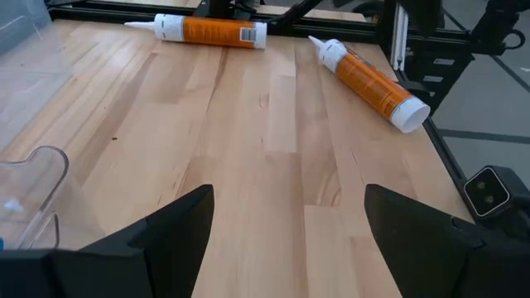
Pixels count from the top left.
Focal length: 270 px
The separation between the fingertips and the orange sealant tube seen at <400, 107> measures 33.3 cm.
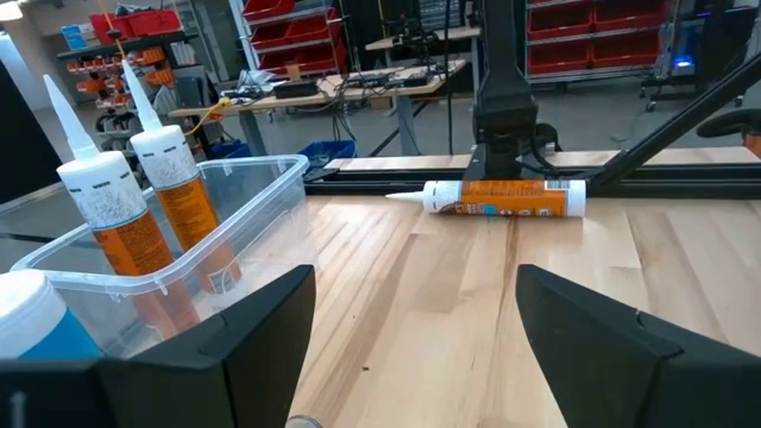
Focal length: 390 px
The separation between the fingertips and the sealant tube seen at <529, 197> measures 44.2 cm.
